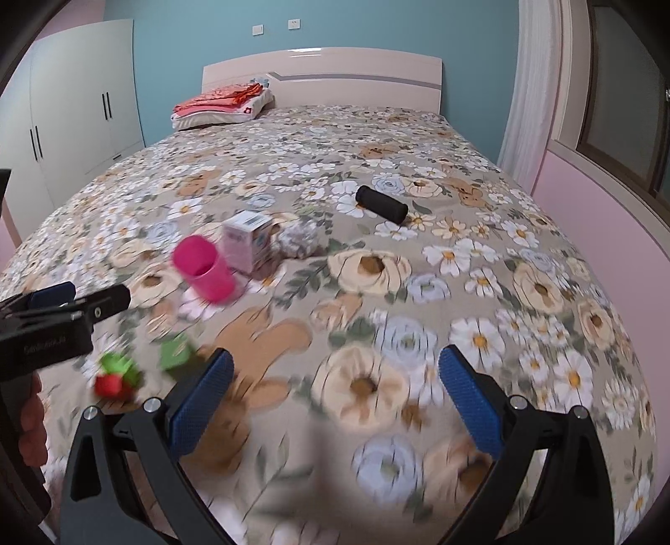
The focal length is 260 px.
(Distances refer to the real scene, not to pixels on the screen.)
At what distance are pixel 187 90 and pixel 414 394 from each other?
2.401m

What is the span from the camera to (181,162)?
68.2cm

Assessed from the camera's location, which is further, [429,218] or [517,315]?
[429,218]

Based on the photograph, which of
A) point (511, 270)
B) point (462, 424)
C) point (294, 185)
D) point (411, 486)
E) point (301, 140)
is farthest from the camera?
point (301, 140)

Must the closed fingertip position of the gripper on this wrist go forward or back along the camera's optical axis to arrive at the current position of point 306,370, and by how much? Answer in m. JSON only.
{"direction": "forward", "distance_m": 0.066}

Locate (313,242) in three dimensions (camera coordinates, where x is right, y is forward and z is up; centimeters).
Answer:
(-2.9, 30.0, 4.3)

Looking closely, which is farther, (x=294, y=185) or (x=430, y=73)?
(x=430, y=73)

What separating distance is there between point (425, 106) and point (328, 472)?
1.851 m

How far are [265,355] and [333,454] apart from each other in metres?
0.100

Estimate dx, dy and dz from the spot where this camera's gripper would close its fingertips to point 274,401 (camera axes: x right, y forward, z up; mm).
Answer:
(-50, 46, -56)

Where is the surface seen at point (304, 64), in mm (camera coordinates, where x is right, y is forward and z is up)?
(-229, 1259, 1432)

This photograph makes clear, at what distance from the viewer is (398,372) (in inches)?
7.61

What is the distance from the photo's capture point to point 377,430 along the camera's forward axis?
159 millimetres

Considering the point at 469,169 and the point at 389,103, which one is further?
the point at 389,103

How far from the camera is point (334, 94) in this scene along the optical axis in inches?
54.18

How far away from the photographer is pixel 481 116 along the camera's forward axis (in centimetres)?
132.4

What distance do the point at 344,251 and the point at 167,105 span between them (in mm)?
2395

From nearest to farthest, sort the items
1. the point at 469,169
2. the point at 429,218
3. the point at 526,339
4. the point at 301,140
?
1. the point at 526,339
2. the point at 429,218
3. the point at 469,169
4. the point at 301,140

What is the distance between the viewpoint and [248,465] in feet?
0.444

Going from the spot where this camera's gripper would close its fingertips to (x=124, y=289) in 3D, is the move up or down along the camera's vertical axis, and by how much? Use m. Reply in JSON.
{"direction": "up", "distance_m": 0.030}

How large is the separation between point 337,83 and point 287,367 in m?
1.761

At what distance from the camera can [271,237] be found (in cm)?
28.9

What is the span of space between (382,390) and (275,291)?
0.478 feet

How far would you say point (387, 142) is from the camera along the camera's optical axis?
75.0cm

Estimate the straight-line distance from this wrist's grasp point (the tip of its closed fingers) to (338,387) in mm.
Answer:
72

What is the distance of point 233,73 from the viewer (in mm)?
1291

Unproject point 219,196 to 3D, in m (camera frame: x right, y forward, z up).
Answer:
(-0.226, 0.432, 0.156)
